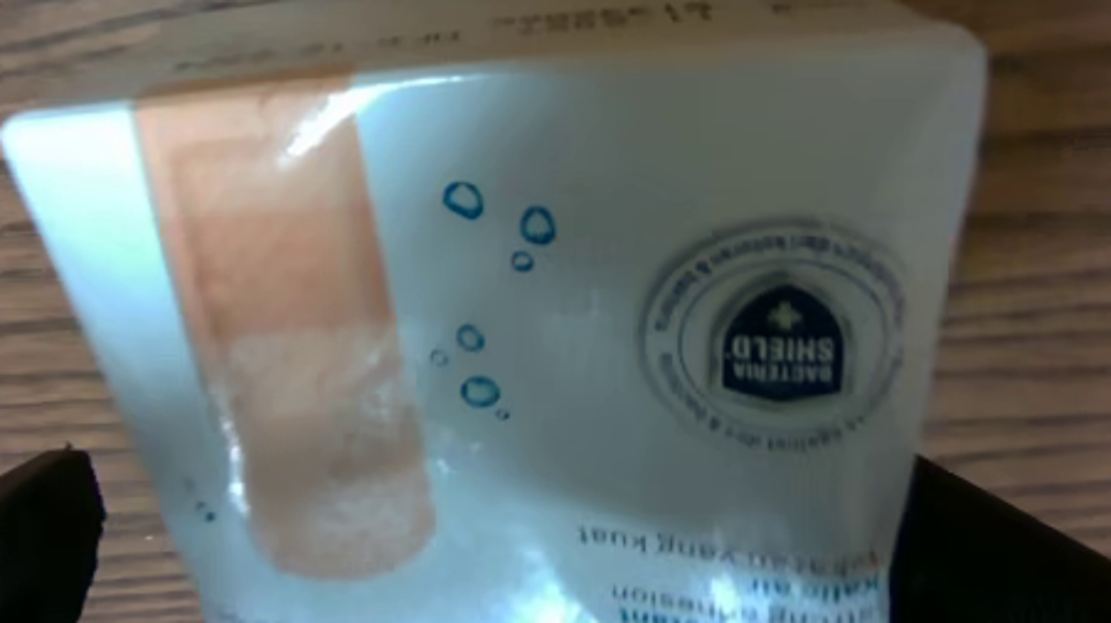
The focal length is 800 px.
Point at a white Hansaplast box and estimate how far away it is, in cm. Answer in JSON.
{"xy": [501, 235], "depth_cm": 6.6}
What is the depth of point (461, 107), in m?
0.063
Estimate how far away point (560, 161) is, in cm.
6.3
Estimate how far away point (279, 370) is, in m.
0.075
